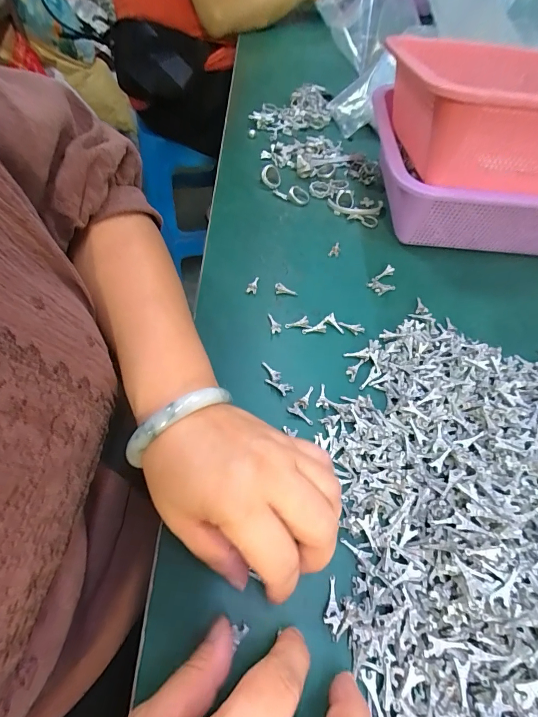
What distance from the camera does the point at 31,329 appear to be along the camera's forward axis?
158 mm

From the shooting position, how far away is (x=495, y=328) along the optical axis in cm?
35.3

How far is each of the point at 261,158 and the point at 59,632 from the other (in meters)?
0.496

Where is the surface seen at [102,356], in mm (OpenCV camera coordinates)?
(-93, -1, 200)

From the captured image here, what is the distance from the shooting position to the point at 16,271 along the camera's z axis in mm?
160

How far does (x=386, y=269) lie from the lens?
358 mm

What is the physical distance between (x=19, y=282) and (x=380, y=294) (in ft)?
0.949

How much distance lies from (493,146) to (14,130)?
35.9 centimetres

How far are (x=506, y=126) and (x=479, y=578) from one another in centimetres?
32.9

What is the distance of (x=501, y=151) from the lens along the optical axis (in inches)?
12.67

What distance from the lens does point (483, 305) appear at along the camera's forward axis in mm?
363

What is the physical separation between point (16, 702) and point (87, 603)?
9.6 centimetres

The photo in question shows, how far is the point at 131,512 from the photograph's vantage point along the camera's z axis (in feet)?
0.898

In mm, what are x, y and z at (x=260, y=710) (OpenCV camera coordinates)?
(-3, 138, 141)

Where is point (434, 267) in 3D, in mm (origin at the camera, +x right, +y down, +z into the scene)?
(177, -97, 384)

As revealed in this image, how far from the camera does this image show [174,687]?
165 millimetres

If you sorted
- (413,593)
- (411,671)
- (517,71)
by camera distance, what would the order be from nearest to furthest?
(411,671), (413,593), (517,71)

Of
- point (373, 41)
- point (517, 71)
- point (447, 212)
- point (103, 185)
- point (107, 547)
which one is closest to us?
point (103, 185)

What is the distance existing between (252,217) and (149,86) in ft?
2.030

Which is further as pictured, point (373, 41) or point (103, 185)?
point (373, 41)

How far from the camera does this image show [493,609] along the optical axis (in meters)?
0.185

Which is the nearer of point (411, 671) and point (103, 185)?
point (411, 671)

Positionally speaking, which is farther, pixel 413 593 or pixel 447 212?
pixel 447 212
